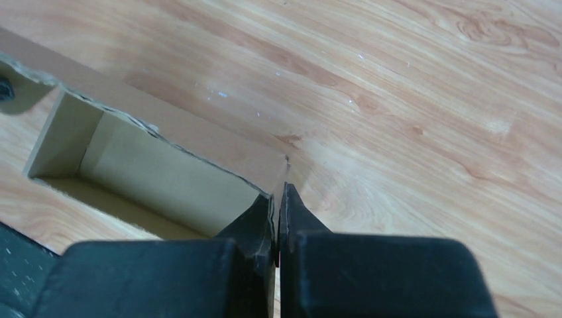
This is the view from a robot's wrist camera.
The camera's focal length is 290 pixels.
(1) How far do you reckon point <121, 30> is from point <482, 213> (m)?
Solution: about 0.368 meters
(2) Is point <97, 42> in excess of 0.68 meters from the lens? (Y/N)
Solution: N
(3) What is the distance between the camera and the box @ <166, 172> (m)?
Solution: about 0.256 meters
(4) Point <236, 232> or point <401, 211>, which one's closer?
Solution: point <236, 232>
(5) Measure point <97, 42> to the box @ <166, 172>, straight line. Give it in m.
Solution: about 0.146 meters
